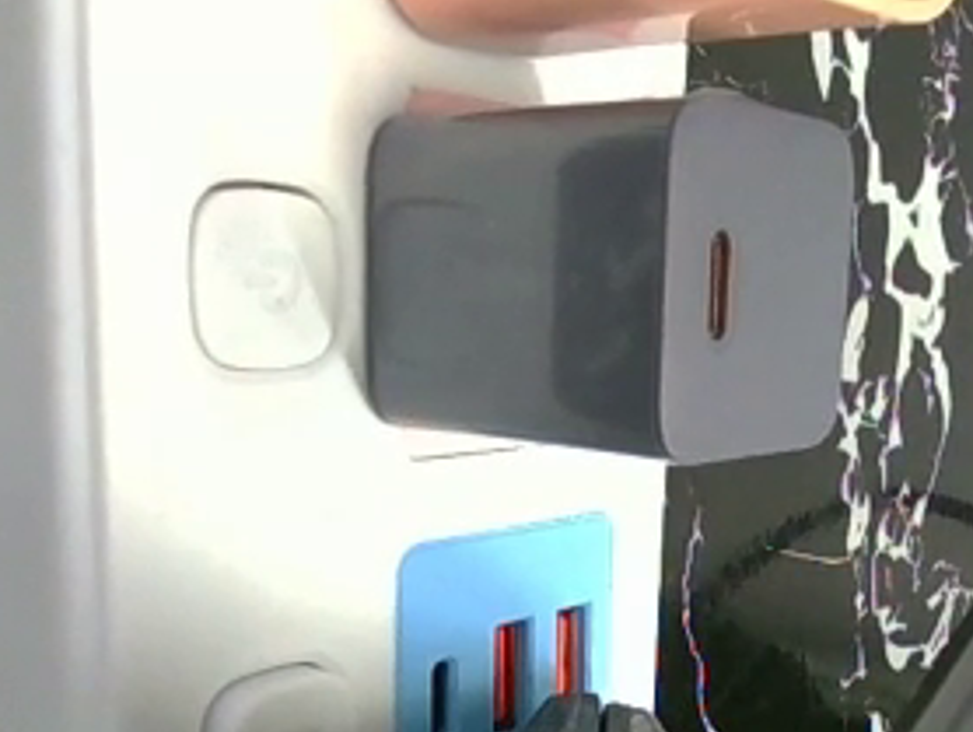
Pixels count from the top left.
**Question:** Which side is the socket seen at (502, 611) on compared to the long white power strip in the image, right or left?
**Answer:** right

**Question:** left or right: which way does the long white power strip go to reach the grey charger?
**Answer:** right

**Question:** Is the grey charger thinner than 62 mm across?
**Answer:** yes

